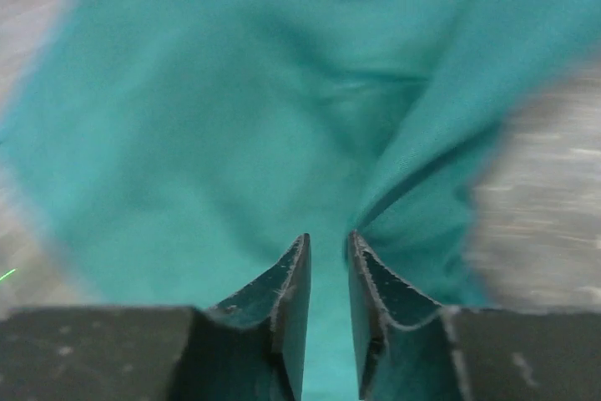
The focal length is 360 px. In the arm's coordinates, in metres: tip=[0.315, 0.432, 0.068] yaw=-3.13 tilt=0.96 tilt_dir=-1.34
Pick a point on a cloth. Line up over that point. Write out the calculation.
Cloth: pixel (223, 125)
Where the gripper would land: (355, 236)
Gap right in the picture ~ -0.088 m
Gap up in the picture ~ 0.069 m
Picture right, in the arm's axes = (cos(yaw), sin(yaw)) = (cos(-3.13), sin(-3.13)) = (-1.000, -0.012)
Picture up, in the arm's axes = (-sin(yaw), cos(yaw)) = (0.012, -1.000)
Move = gap right * picture right + gap up * picture up = -0.088 * (-1.000, -0.012) + 0.069 * (0.012, -1.000) = (0.089, -0.068) m
Target = tip + move = (0.315, 0.432) + (0.089, -0.068) = (0.404, 0.364) m
Length of the move = sqrt(0.089**2 + (-0.068)**2) = 0.112 m
Already lined up (within 0.02 m)? 0.112 >= 0.02, so no
